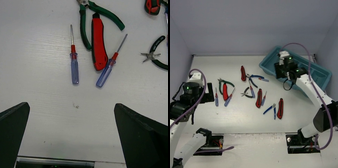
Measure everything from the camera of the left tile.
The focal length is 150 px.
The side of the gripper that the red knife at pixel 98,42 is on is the right.
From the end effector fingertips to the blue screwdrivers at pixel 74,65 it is ten inches.
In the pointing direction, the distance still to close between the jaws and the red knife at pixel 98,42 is ten inches.
